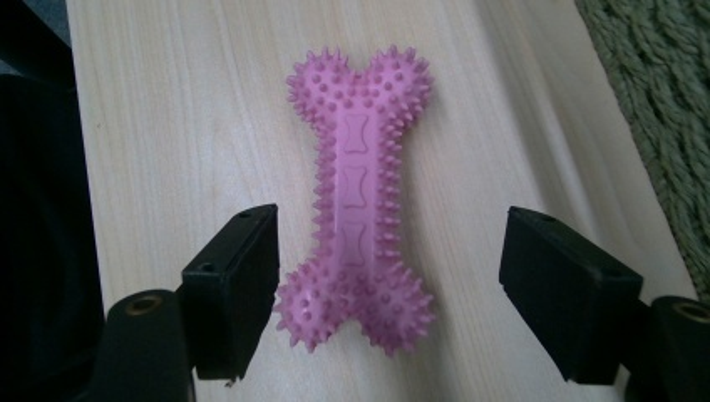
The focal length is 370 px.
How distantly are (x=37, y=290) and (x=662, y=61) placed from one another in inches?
13.51

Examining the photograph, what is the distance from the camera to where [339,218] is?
0.437 feet

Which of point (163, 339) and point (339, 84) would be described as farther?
point (339, 84)

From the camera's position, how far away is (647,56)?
0.136 m

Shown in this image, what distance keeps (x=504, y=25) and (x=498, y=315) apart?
0.425ft

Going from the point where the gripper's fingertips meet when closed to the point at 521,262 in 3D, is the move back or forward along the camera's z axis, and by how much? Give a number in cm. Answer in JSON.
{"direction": "back", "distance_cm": 2.1}

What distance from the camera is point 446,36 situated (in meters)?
0.169

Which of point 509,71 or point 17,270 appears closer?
point 509,71

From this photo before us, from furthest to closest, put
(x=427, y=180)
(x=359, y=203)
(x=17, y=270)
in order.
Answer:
(x=17, y=270) → (x=427, y=180) → (x=359, y=203)

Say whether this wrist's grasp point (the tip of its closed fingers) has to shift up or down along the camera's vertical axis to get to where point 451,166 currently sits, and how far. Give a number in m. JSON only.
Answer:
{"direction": "up", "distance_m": 0.021}

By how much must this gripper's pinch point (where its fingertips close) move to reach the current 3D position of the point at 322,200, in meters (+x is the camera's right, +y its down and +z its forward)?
(-0.021, -0.007, 0.025)

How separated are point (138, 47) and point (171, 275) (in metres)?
0.119

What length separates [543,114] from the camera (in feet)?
0.519

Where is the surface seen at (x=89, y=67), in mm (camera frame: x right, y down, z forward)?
(-138, -69, 188)

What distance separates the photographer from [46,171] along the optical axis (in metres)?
0.253

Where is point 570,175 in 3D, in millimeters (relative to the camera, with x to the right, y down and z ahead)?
(91, -11, 153)

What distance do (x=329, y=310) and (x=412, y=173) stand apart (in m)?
0.070

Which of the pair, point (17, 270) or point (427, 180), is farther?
point (17, 270)

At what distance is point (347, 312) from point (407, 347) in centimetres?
2.4

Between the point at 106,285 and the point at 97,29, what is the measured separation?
13.4 cm

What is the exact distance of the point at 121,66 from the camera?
18.6cm

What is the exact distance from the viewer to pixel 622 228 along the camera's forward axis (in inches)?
5.80

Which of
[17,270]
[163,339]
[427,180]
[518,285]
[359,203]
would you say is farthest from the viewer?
[17,270]

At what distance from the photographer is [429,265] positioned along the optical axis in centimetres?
15.4

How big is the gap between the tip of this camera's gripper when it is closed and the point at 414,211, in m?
0.049

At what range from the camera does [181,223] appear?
169 mm

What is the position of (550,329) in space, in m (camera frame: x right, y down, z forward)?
(0.043, 0.028, 0.080)
